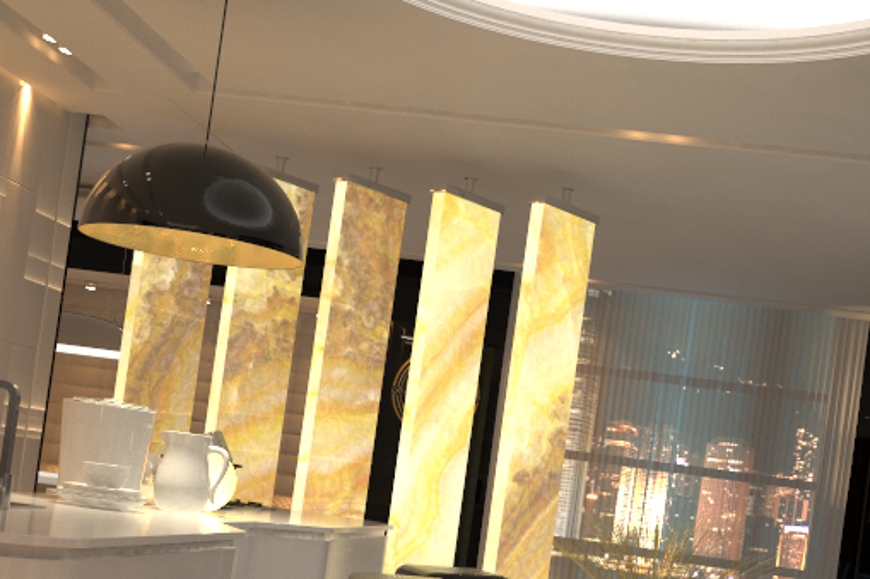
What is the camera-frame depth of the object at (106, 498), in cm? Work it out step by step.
Edge pixels: (57, 497), (145, 502)
True size across the view ≈ 25.8 cm
Size in the image = √((145 - 57)² + (502 - 497)²) = 88 px
Focal length ≈ 1520 px
Distance from the camera = focal length × true size / size in the image = 1520 × 25.8 / 88 = 445.6 cm
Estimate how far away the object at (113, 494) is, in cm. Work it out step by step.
Edge pixels: (56, 492), (147, 499)
True size across the view ≈ 26.9 cm
Size in the image = √((147 - 56)² + (499 - 492)²) = 91 px
Distance from the camera = focal length × true size / size in the image = 1520 × 26.9 / 91 = 449.3 cm
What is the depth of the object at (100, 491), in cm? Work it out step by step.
Edge pixels: (58, 487), (142, 492)
True size across the view ≈ 24.7 cm
Size in the image = √((142 - 58)² + (492 - 487)²) = 84 px
Distance from the camera = focal length × true size / size in the image = 1520 × 24.7 / 84 = 447.0 cm
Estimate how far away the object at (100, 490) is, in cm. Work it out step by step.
Edge pixels: (60, 486), (142, 493)
True size across the view ≈ 24.0 cm
Size in the image = √((142 - 60)² + (493 - 486)²) = 82 px
Distance from the camera = focal length × true size / size in the image = 1520 × 24.0 / 82 = 444.9 cm
